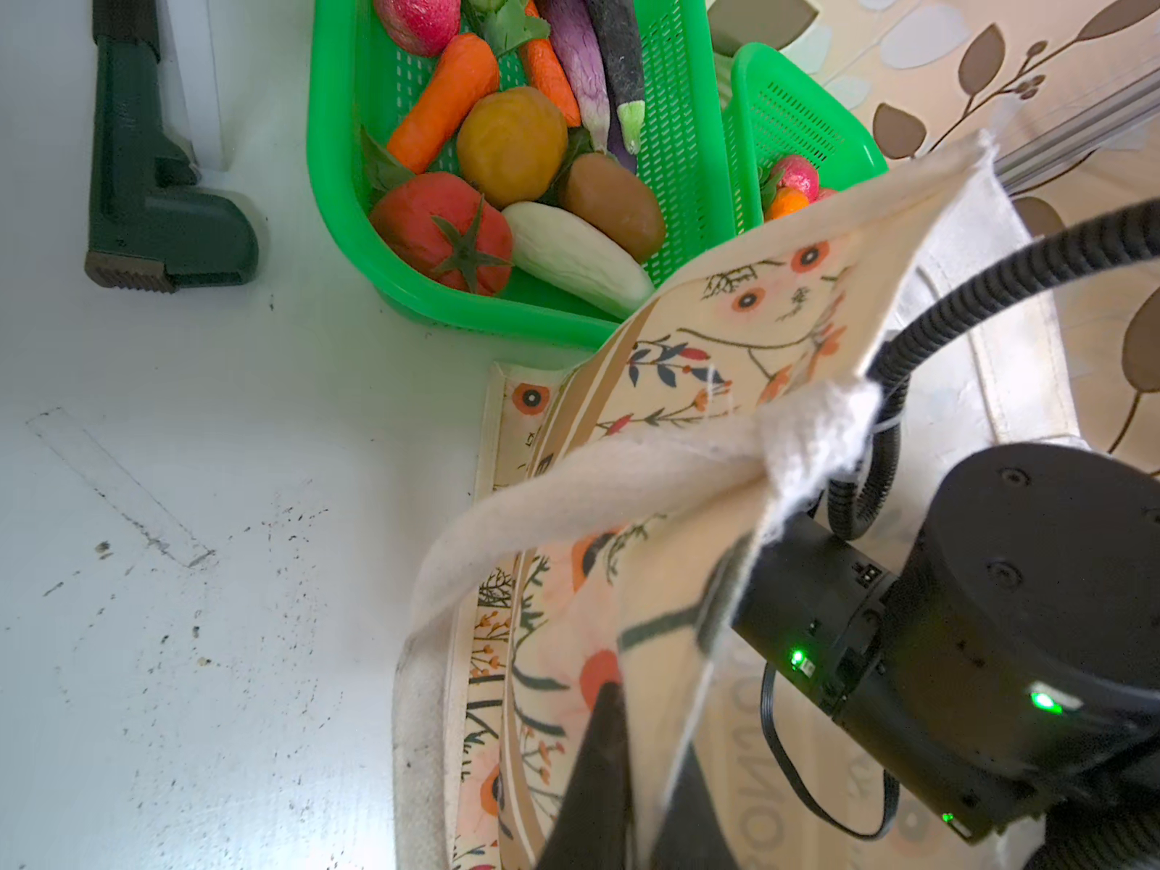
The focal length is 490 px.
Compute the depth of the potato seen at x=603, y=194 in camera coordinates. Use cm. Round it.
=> Estimated at 35 cm.
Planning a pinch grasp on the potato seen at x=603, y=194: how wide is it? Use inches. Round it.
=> It measures about 2 in.
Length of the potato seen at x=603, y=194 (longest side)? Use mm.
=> 83 mm or so.
